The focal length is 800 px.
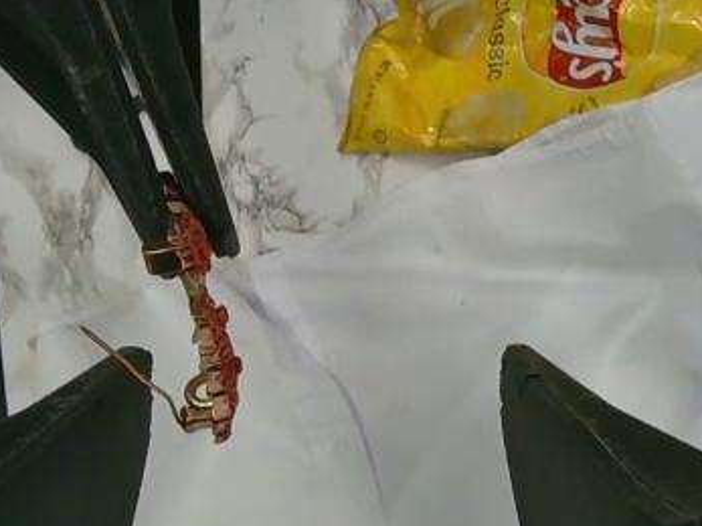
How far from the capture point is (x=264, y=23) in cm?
55.8

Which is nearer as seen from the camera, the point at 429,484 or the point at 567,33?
the point at 429,484

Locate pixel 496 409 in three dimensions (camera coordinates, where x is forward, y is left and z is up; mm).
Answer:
(401, -73, -74)

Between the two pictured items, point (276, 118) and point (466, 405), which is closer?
point (466, 405)

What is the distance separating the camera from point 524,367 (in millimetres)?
132

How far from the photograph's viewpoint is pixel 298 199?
1.628 feet

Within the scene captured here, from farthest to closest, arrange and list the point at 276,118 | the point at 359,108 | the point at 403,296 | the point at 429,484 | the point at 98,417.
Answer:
1. the point at 276,118
2. the point at 359,108
3. the point at 403,296
4. the point at 429,484
5. the point at 98,417

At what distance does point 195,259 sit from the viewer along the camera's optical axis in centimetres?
13.2

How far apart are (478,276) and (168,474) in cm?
20.1

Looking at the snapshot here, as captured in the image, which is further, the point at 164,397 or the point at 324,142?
the point at 324,142

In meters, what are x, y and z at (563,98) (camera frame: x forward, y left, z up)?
(0.423, -0.114, 0.088)

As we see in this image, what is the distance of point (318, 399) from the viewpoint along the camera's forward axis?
1.411ft

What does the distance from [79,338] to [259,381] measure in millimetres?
143

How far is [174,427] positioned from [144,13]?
35.5cm

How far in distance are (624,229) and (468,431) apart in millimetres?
127

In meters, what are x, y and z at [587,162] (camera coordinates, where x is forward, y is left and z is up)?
(0.400, -0.119, 0.051)

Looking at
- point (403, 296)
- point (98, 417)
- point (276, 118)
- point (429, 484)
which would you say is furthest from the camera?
point (276, 118)

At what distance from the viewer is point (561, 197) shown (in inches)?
16.10

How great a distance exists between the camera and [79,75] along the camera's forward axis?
12.4cm

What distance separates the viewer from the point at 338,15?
54.0 cm

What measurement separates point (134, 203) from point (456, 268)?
0.32 meters

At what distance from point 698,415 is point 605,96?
0.17 m

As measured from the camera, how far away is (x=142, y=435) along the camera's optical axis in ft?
0.47
